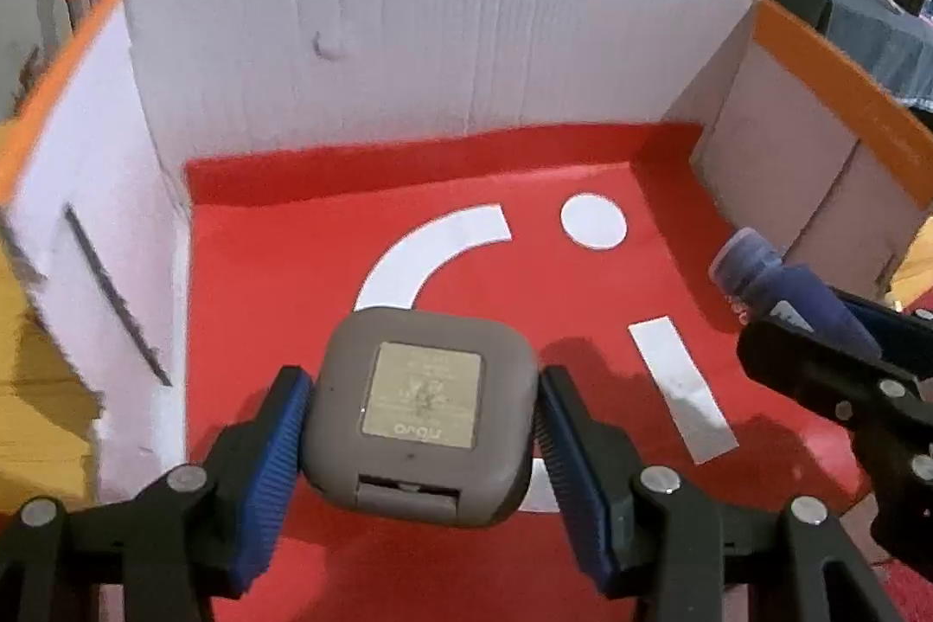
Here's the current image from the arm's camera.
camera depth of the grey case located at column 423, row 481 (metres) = 0.091
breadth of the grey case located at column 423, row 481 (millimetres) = 45
